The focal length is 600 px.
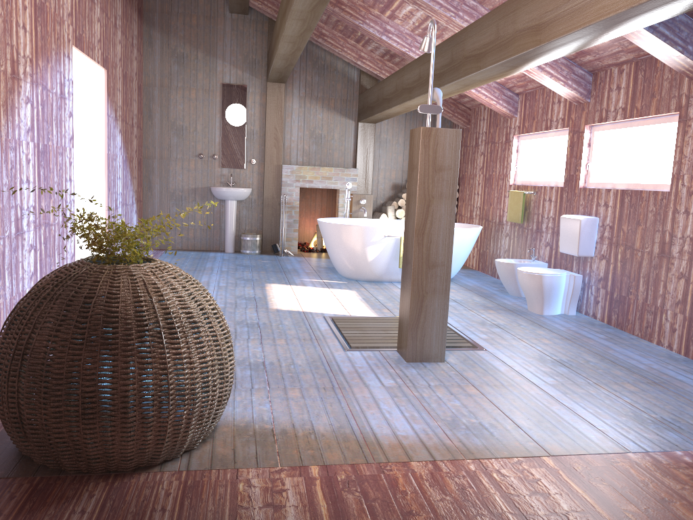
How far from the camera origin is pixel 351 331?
14.8 ft

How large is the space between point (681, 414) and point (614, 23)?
205 cm

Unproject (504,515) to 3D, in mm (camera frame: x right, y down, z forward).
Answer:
(555, 898, 2110)

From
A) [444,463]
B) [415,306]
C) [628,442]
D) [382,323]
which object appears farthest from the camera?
[382,323]

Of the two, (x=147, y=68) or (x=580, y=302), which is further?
(x=147, y=68)

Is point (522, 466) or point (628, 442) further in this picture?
point (628, 442)

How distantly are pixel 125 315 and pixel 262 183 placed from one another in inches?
268

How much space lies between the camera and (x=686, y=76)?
4.26 meters

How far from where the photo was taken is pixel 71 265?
241 centimetres

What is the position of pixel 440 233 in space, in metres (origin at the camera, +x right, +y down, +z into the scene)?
(0.59, -0.16, 3.75)

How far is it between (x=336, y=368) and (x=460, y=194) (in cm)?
575

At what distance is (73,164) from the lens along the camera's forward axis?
5.14m

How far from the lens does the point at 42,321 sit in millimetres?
2196

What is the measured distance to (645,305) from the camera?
15.5ft

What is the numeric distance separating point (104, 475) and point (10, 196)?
2.30 metres

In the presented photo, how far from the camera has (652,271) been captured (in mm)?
4652

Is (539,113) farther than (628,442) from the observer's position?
Yes

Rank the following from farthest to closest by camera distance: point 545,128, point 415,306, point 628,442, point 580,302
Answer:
point 545,128, point 580,302, point 415,306, point 628,442

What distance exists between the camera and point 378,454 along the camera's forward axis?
2.53m

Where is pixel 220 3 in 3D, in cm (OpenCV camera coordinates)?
(-177, -361, 843)

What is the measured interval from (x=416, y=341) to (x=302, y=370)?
766 mm

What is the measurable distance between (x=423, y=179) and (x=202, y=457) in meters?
2.09

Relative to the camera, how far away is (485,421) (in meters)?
2.94
